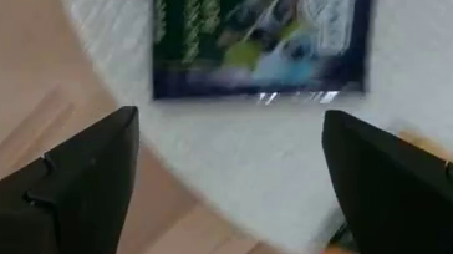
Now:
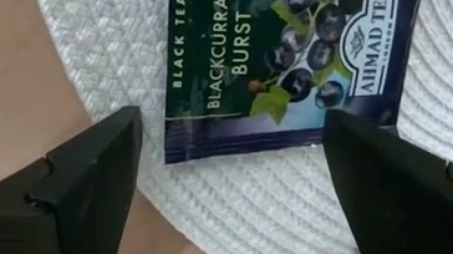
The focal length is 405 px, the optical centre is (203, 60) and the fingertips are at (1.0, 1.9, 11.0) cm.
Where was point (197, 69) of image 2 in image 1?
[176, 25]
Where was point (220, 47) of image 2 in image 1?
[194, 6]
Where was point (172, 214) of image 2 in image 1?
[165, 153]
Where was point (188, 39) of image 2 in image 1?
[168, 0]
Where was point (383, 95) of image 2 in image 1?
[350, 50]
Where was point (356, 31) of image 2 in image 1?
out of view
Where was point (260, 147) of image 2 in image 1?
[236, 91]
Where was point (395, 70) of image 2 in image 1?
[359, 27]
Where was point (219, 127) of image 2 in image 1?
[199, 74]
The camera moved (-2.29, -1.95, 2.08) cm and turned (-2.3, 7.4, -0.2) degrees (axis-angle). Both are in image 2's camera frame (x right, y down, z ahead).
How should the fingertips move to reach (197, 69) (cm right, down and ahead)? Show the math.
In image 1: (176, 25)
Lens distortion: small
Corrected for the turn = (176, 25) rotated by (2.3, -7.4, 0.2) degrees = (123, 8)
Parallax in x = 123 - 197 = -74 px
Pixels from centre = 123 - 203 = -80 px
Depth = (focal length · move right - pixels from centre · move ahead) / parallax = (405 · (-2.29) - (-80) · 2.08) / (-74) = (-927.45 - (-166.4)) / (-74) = -761.05 / (-74) = 10.3 cm
Right of the camera = (x - centre x) · depth / focal length = (197 - 203) · 10.3 / 405 = -0.2 cm
Down from the camera = (y - centre y) · depth / focal length = (69 - 60) · 10.3 / 405 = 0.2 cm
Offset = (right, down, depth) - fingertips = (-0.2, 0.2, 10.3) - (1.0, 1.9, 11.0) = (-1.2, -1.7, -0.7) cm
Between the fingers? maybe
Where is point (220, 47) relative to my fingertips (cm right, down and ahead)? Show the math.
In image 1: (194, 6)
Lens distortion: small
Corrected for the turn = (194, 6) rotated by (2.3, -7.4, 0.2) degrees = (141, -12)
Parallax in x = 141 - 220 = -79 px
Pixels from centre = 141 - 203 = -62 px
Depth = (focal length · move right - pixels from centre · move ahead) / parallax = (405 · (-2.29) - (-62) · 2.08) / (-79) = (-927.45 - (-128.96)) / (-79) = -798.49 / (-79) = 10.1 cm
Right of the camera = (x - centre x) · depth / focal length = (220 - 203) · 10.1 / 405 = 0.4 cm
Down from the camera = (y - centre y) · depth / focal length = (47 - 60) · 10.1 / 405 = -0.3 cm
Offset = (right, down, depth) - fingertips = (0.4, -0.3, 10.1) - (1.0, 1.9, 11.0) = (-0.6, -2.2, -0.9) cm
Between the fingers? no
